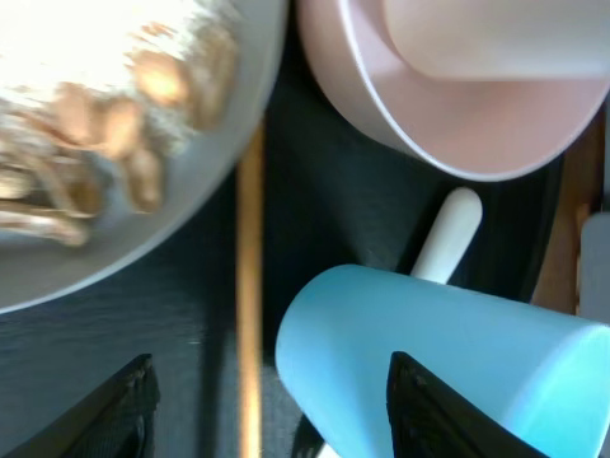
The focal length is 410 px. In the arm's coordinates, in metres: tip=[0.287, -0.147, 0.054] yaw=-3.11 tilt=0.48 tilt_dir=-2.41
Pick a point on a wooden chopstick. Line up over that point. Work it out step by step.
Wooden chopstick: at (247, 280)
Where the gripper would land: (209, 295)
Offset right in the image: about 0.012 m
Offset up in the image: about 0.008 m
Image right, in the arm's axes = (cos(yaw), sin(yaw)) = (cos(-3.11), sin(-3.11)) = (-1.000, -0.032)
Image up, in the arm's axes = (-sin(yaw), cos(yaw)) = (0.032, -1.000)
Move = offset right * image right + offset up * image up = 0.012 * (-1.000, -0.032) + 0.008 * (0.032, -1.000) = (-0.012, -0.008) m
Target = tip + move = (0.287, -0.147) + (-0.012, -0.008) = (0.275, -0.155) m
Length of the move = sqrt((-0.012)^2 + (-0.008)^2) = 0.014 m
Lined up already (within 0.02 m)? 0.014 < 0.02, so yes
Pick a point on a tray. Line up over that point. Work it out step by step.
Tray: at (275, 414)
Where the gripper would land: (209, 295)
Offset right in the image: about 0.027 m
Offset up in the image: about -0.055 m
Image right, in the arm's axes = (cos(yaw), sin(yaw)) = (cos(-3.11), sin(-3.11)) = (-1.000, -0.032)
Image up, in the arm's axes = (-sin(yaw), cos(yaw)) = (0.032, -1.000)
Move = offset right * image right + offset up * image up = 0.027 * (-1.000, -0.032) + (-0.055) * (0.032, -1.000) = (-0.029, 0.054) m
Target = tip + move = (0.287, -0.147) + (-0.029, 0.054) = (0.258, -0.093) m
Length of the move = sqrt((-0.029)^2 + 0.054^2) = 0.061 m
Lined up already (within 0.02 m)? 0.061 >= 0.02, so no
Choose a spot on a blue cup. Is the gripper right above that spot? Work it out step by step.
Blue cup: at (440, 356)
Where the gripper would land: (209, 295)
Offset right in the image: about 0.042 m
Offset up in the image: about 0.002 m
Image right, in the arm's axes = (cos(yaw), sin(yaw)) = (cos(-3.11), sin(-3.11)) = (-1.000, -0.032)
Image up, in the arm's axes = (-sin(yaw), cos(yaw)) = (0.032, -1.000)
Move = offset right * image right + offset up * image up = 0.042 * (-1.000, -0.032) + 0.002 * (0.032, -1.000) = (-0.042, -0.003) m
Target = tip + move = (0.287, -0.147) + (-0.042, -0.003) = (0.245, -0.150) m
Length of the move = sqrt((-0.042)^2 + (-0.003)^2) = 0.042 m
Lined up (within 0.02 m)? 0.042 >= 0.02, so no
